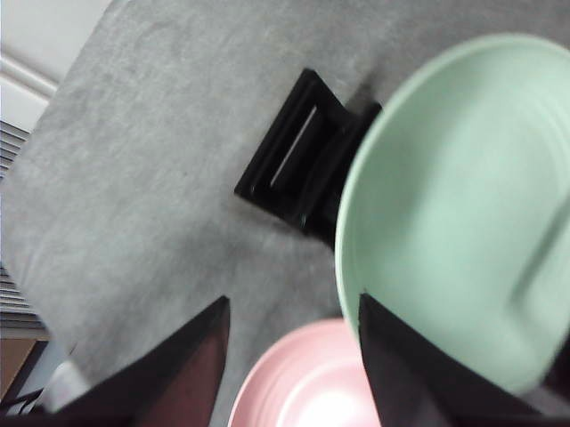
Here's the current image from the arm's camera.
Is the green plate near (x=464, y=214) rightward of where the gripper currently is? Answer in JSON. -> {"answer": true}
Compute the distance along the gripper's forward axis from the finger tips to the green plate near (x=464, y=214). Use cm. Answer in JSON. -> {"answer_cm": 12.1}
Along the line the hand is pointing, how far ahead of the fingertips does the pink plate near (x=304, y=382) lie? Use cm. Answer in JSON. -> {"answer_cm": 15.3}
